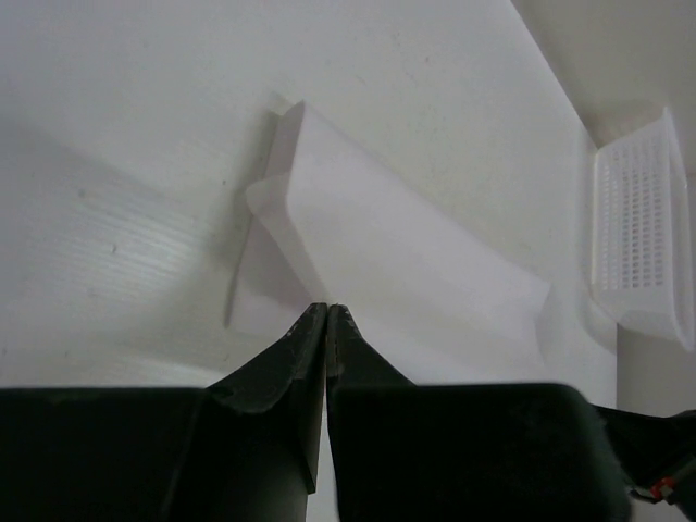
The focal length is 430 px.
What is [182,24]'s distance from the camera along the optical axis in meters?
0.21

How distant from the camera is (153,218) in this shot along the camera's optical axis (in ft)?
0.64

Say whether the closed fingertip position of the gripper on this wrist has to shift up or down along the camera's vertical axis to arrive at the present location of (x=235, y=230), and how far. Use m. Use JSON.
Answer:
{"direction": "up", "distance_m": 0.036}

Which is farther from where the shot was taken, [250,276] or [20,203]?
[250,276]

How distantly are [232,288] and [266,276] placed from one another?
0.068 ft

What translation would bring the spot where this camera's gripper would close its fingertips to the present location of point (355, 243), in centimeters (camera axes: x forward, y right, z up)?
(12.3, 1.4, 3.2)

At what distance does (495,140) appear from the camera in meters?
0.45

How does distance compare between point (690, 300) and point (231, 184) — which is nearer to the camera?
point (231, 184)

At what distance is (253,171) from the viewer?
23.4 centimetres

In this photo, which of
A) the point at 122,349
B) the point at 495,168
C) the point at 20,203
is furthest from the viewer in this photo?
the point at 495,168

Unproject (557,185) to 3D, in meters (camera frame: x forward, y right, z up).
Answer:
(0.580, 0.300, 0.112)

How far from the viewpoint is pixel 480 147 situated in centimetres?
42.5

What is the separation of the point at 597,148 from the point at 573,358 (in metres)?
0.39

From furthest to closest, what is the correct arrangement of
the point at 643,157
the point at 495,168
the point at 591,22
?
the point at 643,157 → the point at 591,22 → the point at 495,168

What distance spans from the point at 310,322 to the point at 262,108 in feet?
0.54

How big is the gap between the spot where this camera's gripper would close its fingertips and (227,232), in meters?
0.10

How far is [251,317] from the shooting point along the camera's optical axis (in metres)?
0.23

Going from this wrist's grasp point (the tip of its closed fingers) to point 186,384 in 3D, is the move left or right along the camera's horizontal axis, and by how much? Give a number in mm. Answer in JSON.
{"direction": "left", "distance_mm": 68}

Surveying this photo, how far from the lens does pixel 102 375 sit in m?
0.17

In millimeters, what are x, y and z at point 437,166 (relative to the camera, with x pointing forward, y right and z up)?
(367, 85, 87)

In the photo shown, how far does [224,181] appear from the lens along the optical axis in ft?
0.73

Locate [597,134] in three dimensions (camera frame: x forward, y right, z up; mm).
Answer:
(723, 444, 229)

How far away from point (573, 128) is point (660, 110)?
14.7 centimetres

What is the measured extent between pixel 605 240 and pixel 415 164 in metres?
0.47

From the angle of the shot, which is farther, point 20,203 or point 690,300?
point 690,300

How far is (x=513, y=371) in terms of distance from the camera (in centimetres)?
43.2

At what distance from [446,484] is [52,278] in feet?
0.60
